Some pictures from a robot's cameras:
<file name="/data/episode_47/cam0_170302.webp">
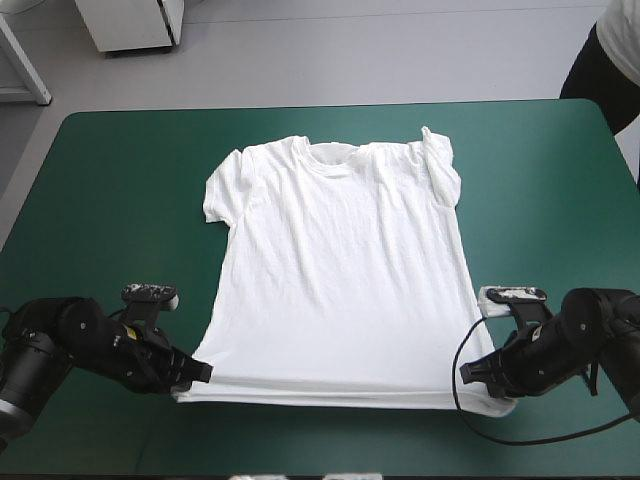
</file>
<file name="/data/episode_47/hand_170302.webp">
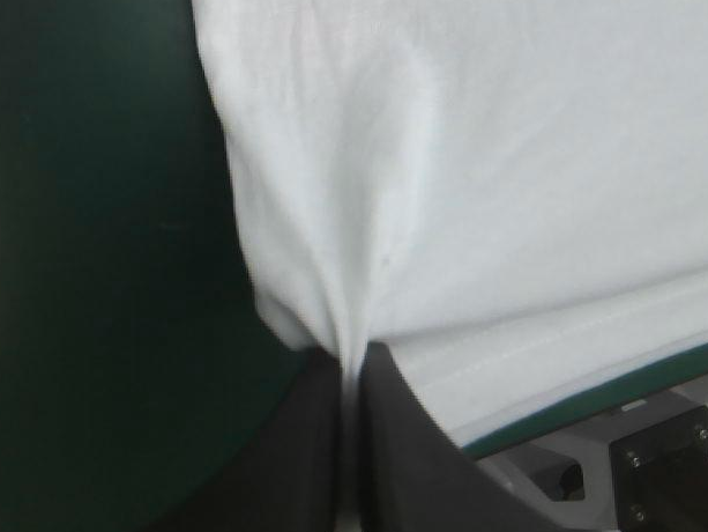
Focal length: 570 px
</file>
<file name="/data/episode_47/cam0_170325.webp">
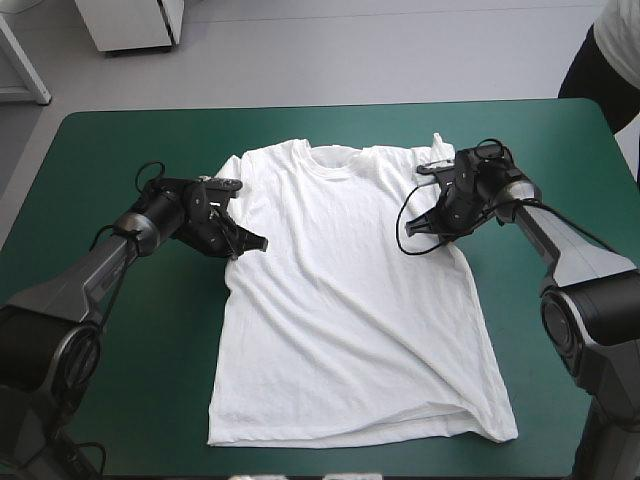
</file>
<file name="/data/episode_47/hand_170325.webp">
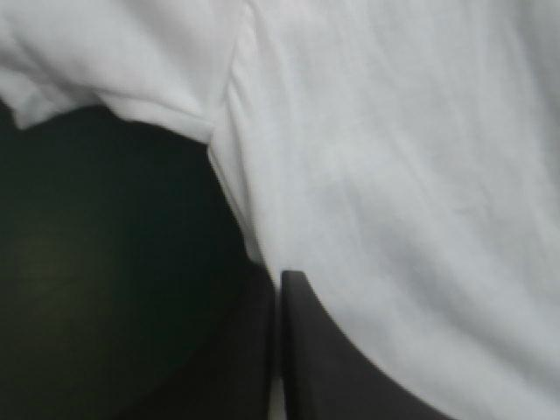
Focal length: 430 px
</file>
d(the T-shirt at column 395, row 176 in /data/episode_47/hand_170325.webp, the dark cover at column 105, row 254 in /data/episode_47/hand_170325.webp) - 3.8 inches
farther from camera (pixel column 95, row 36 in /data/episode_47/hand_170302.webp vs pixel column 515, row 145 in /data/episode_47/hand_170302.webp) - Pixel column 515, row 145 in /data/episode_47/hand_170302.webp
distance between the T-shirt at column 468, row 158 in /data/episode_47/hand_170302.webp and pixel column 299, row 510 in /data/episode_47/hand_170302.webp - 5.6 inches
